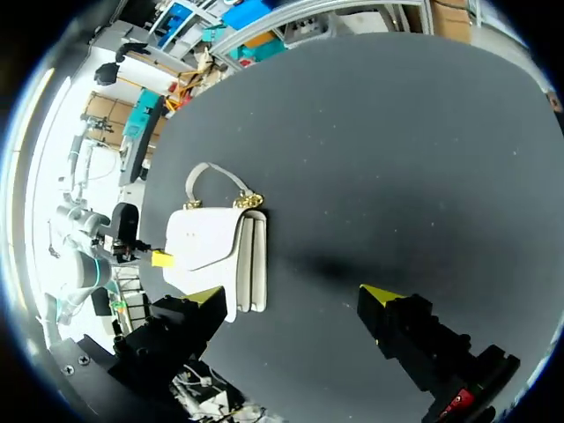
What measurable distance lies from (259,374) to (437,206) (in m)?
0.33

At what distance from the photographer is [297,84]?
0.785ft

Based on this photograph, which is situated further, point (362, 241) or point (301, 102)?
point (301, 102)

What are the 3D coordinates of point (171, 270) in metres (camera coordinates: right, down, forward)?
(-0.204, 0.089, 0.259)

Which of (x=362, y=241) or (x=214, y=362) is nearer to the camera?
(x=362, y=241)

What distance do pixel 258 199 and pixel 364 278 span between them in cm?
15.8

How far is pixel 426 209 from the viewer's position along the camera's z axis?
144 mm

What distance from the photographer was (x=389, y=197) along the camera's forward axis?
165mm

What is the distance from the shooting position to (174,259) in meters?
0.26

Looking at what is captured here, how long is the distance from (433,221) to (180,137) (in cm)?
59.8

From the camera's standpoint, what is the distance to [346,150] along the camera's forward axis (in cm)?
19.2

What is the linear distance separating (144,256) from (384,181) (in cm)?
37.2

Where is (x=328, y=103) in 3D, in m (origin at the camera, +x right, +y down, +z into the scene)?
(0.048, -0.152, 0.209)

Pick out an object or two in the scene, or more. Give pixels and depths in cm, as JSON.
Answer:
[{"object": "bag", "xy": [208, 239], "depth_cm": 21.1}]

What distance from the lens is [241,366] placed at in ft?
0.78

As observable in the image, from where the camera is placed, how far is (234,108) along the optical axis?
1.019ft

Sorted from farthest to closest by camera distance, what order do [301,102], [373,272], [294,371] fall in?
[301,102] → [294,371] → [373,272]

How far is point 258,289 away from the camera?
217 mm
